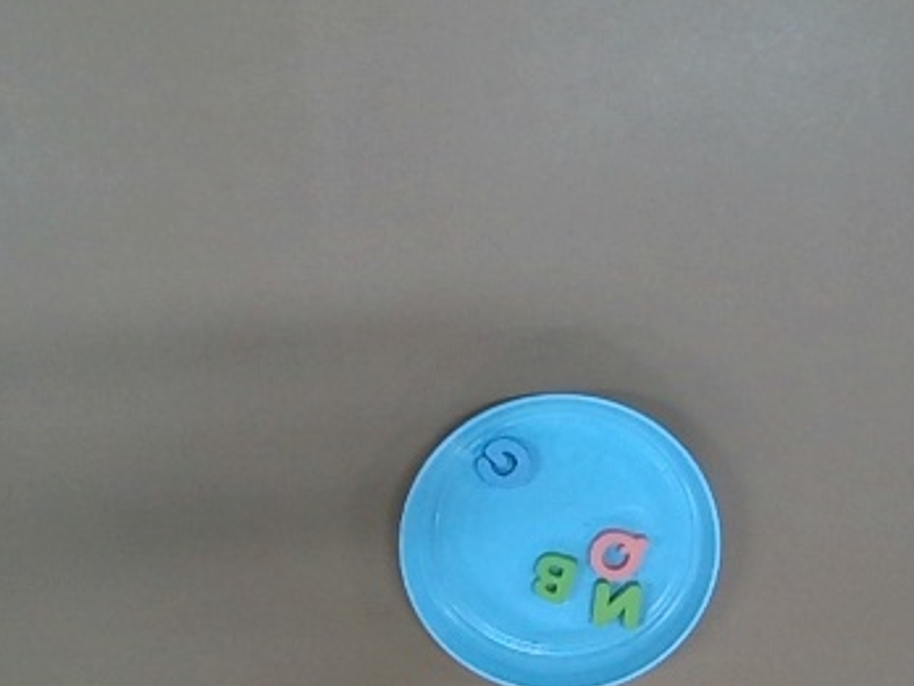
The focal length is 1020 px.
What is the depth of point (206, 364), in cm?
61.8
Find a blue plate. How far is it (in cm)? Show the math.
Location: (558, 540)
Edges: (400, 544), (718, 544)
Span in the image = 718 - 400 = 318 px
Physical span ~ 19.7 cm
Distance = focal length * physical span / span in the image = 1020 * 19.7 / 318 = 63.2 cm
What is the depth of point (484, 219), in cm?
59.9
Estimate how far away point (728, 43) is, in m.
0.58
